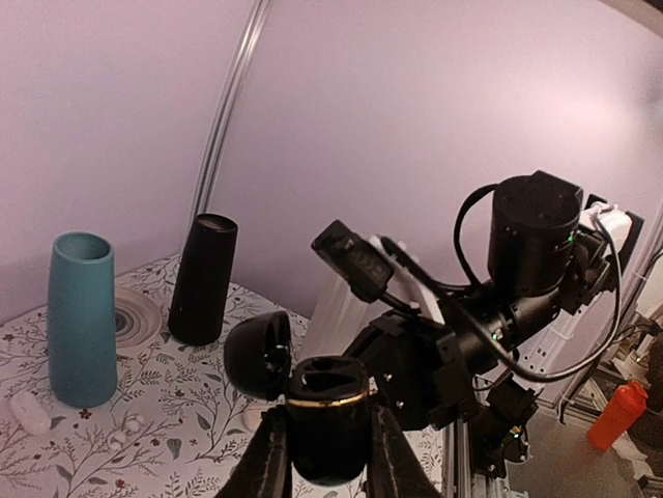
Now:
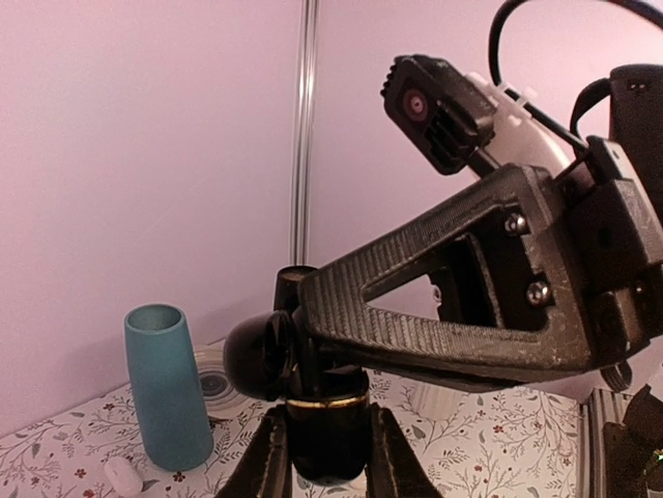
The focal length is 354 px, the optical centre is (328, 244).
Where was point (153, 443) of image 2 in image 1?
[63, 380]
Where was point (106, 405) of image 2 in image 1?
[5, 335]
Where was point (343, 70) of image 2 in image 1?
[289, 36]
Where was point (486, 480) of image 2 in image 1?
hidden
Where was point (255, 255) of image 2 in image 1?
[162, 196]
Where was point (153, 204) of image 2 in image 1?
[81, 129]
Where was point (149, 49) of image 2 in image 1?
out of view
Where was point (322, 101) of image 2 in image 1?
[260, 59]
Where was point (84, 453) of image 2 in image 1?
out of view
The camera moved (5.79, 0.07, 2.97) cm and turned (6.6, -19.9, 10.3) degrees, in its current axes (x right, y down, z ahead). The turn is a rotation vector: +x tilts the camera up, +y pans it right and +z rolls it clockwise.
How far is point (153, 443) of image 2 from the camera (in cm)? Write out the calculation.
In image 1: (63, 380)
Lens distortion: too large to triangulate
Depth by eye ≈ 35.1 cm
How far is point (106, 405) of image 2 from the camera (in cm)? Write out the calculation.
In image 1: (5, 335)
Lens distortion: too large to triangulate
Depth by eye ≈ 46.0 cm
